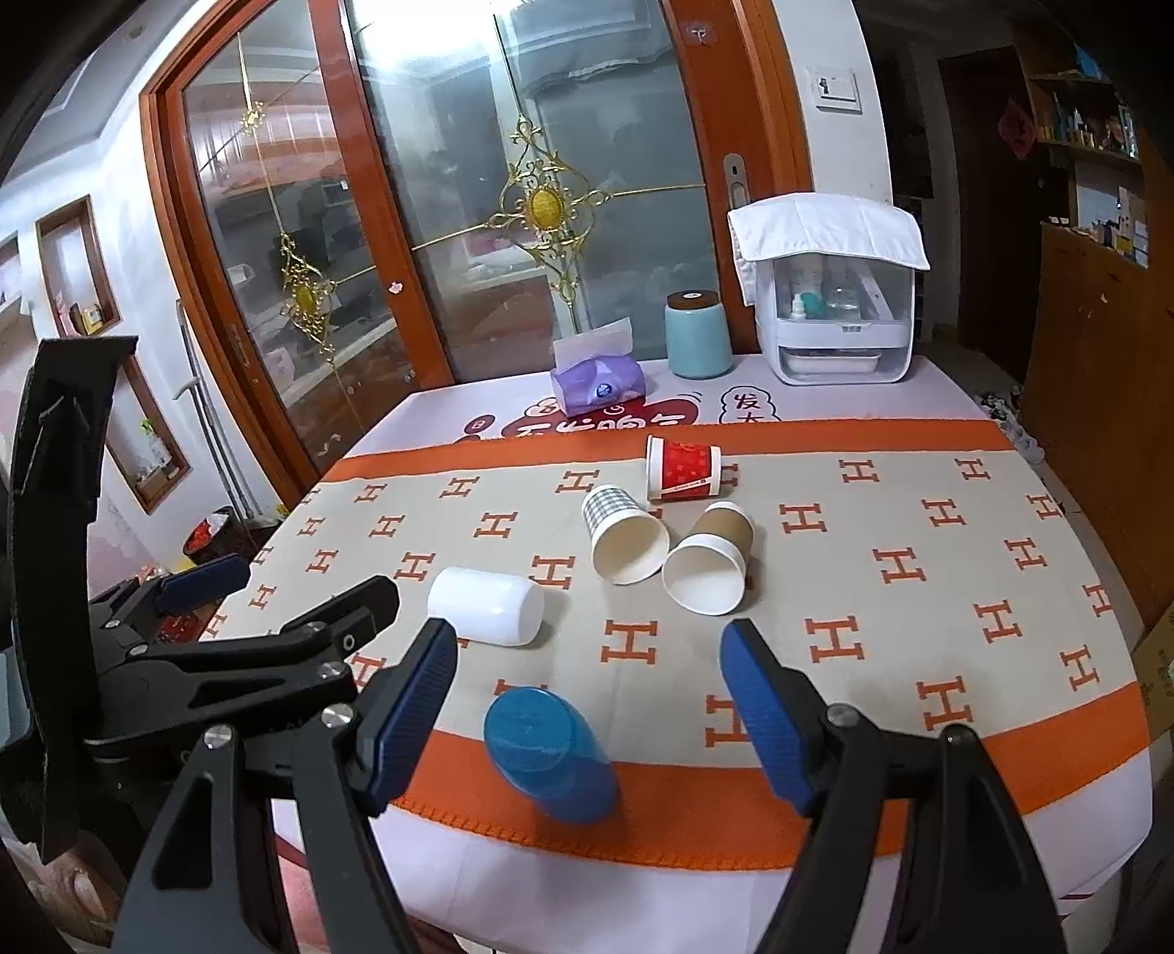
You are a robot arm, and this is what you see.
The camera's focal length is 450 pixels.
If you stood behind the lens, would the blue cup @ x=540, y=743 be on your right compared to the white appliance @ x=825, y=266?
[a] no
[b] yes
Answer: a
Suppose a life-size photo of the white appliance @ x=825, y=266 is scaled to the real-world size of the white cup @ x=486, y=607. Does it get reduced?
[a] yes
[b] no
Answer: a
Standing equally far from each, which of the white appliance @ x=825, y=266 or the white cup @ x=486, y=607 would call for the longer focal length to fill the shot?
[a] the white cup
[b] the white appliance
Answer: a
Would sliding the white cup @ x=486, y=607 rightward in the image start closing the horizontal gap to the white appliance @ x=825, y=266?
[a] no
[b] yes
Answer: b
